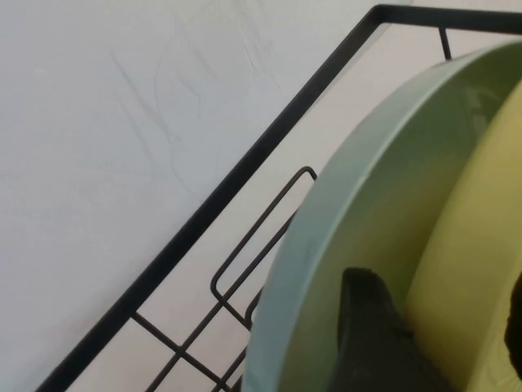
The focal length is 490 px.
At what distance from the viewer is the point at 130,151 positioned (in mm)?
362

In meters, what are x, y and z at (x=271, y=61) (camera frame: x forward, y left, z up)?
(0.401, -0.013, 0.114)

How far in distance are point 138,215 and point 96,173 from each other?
4.8 cm

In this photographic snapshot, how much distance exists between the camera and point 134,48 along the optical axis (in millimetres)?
337

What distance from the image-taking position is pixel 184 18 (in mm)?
348

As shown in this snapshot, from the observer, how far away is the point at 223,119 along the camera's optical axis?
39.6cm

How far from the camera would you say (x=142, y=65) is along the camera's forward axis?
13.57 inches

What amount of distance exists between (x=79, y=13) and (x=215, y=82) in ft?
0.356

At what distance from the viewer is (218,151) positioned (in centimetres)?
40.3

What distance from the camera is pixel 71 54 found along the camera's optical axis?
0.318 metres

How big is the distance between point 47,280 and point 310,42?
27.8cm

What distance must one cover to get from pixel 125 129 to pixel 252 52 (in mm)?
117

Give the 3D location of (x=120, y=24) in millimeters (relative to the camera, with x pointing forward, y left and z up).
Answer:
(326, 88, 117)

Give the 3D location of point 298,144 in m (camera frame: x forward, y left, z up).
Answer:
(0.422, -0.036, 0.049)

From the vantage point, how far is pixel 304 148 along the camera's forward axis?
42.7 cm

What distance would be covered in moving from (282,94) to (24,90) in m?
0.198

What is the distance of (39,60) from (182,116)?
10.5 centimetres

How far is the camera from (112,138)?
0.352 m
